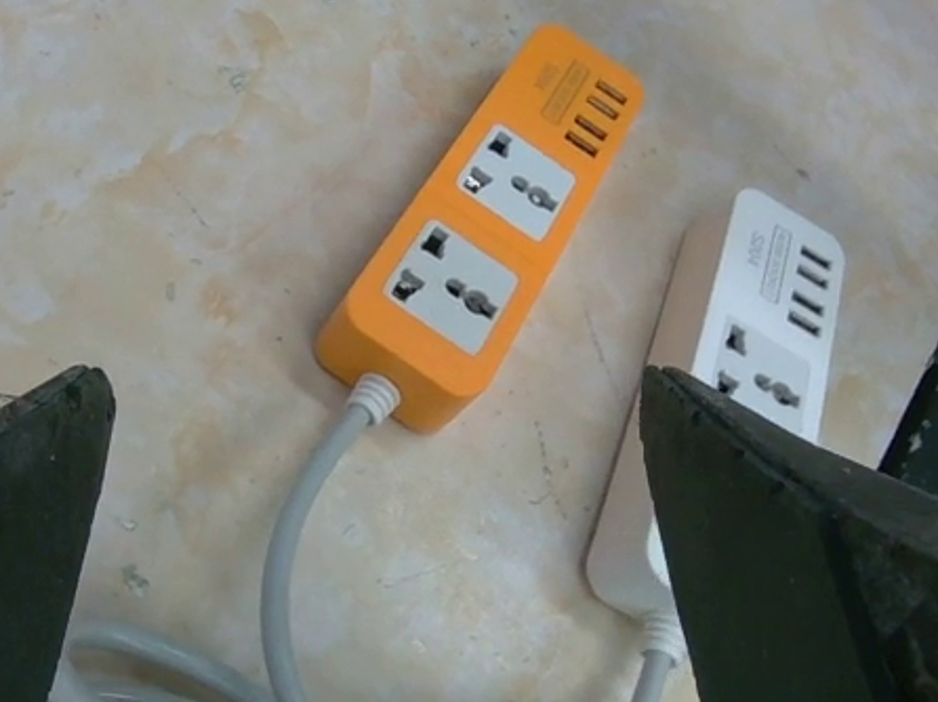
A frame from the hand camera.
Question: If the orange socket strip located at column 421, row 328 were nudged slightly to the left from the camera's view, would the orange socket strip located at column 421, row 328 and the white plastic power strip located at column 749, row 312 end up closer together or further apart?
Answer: Further apart

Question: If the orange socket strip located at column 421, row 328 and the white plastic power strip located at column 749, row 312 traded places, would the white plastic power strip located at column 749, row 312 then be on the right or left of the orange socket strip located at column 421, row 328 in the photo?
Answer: Left

